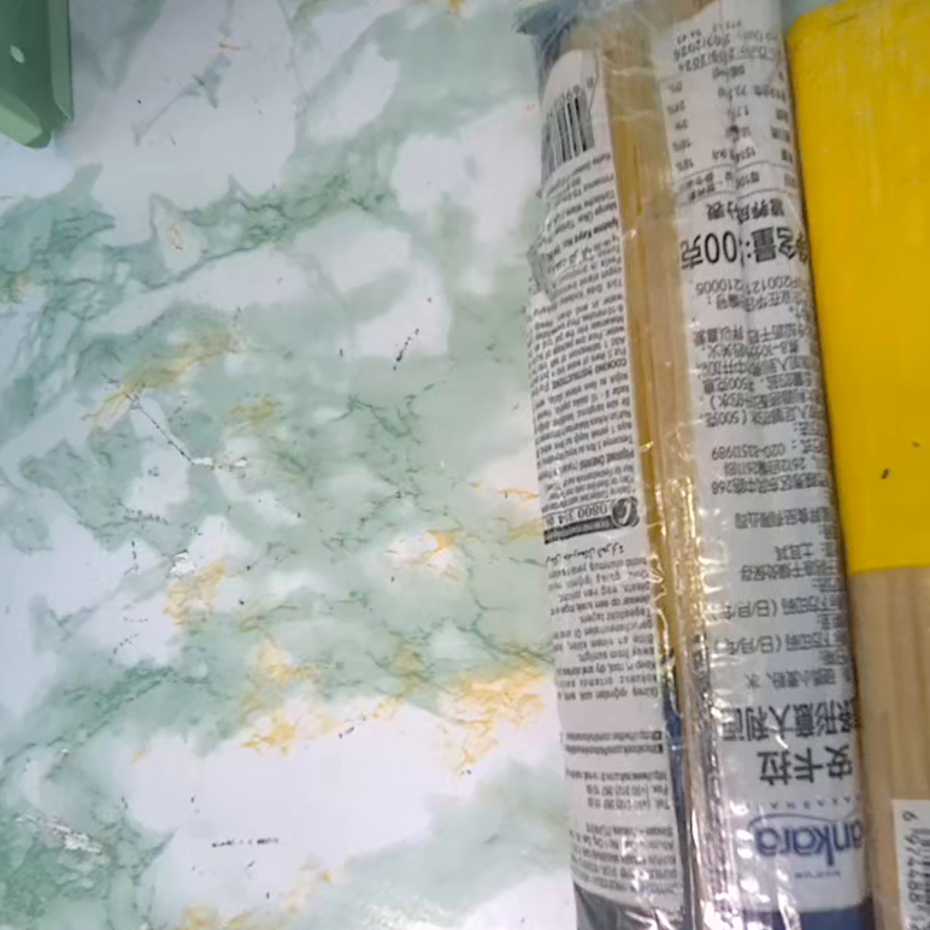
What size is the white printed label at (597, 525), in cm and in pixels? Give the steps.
Real size ≈ 20.9 cm
Edge pixels: (556, 62), (631, 904)
Size in the image = √((631 − 556)² + (904 − 62)²) = 845 px
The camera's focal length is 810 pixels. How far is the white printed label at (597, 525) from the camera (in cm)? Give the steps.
Distance = focal length × real size / size in the image = 810 × 20.9 / 845 = 20.0 cm
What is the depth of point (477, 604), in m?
0.247
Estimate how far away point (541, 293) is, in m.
0.220
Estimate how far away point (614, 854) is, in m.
0.192
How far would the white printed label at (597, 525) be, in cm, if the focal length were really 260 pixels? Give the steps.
Distance = focal length × real size / size in the image = 260 × 20.9 / 845 = 6.4 cm
